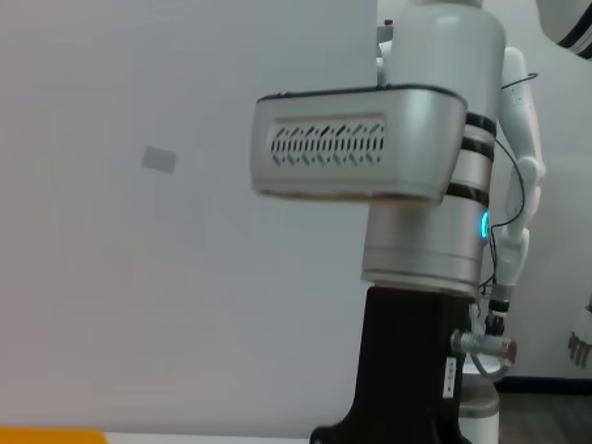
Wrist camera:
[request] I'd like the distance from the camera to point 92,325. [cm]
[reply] about 77.1 centimetres
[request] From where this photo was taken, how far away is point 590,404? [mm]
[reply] about 2844 millimetres
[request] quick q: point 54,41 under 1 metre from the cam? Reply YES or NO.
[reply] YES
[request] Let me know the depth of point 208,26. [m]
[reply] about 0.714 metres
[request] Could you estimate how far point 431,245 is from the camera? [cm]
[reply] about 43.7 centimetres
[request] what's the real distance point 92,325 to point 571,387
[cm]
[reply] about 248.6 centimetres
